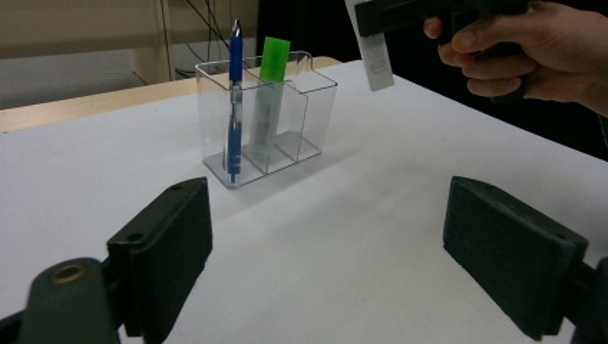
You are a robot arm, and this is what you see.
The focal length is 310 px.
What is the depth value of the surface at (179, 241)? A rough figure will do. 77 mm.
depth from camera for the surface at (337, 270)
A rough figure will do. 239 mm.
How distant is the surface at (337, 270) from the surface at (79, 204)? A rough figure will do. 217 mm.
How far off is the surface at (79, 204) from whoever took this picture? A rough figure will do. 254 mm.
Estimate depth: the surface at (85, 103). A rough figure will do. 420 mm.
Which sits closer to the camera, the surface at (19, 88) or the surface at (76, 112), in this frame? The surface at (76, 112).
